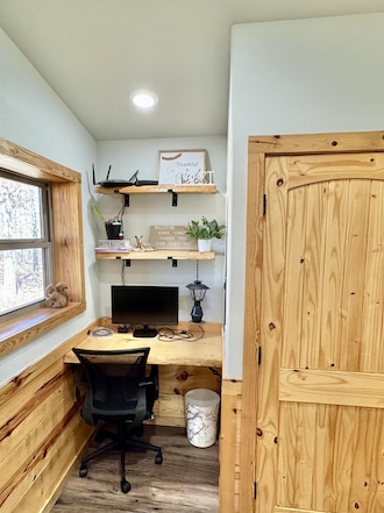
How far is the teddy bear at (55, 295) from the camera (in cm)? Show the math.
Edges: (58, 282), (58, 308)
Actual span: about 18.6 cm
Apparent span = 308 - 282 = 26 px
Focal length: about 300 px
Depth = focal length * actual span / apparent span = 300 * 18.6 / 26 = 214.6 cm
